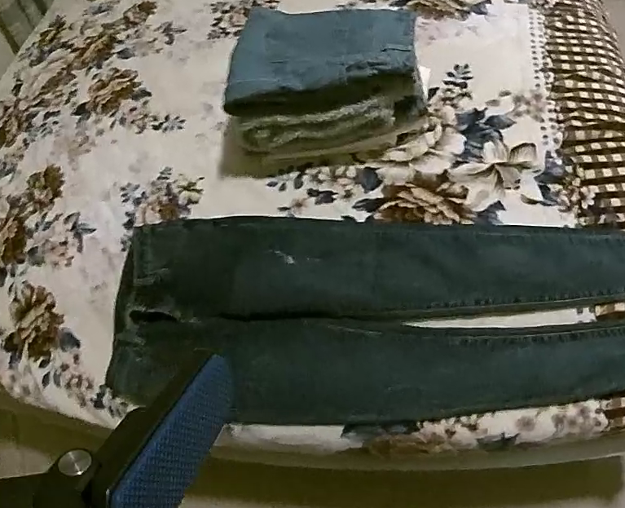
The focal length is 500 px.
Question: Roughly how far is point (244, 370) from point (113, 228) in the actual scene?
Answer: I get 0.38 metres.

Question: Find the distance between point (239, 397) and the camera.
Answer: About 0.71 metres from the camera.

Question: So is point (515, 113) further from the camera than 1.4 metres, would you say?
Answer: No.

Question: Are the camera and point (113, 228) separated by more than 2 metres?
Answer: No.

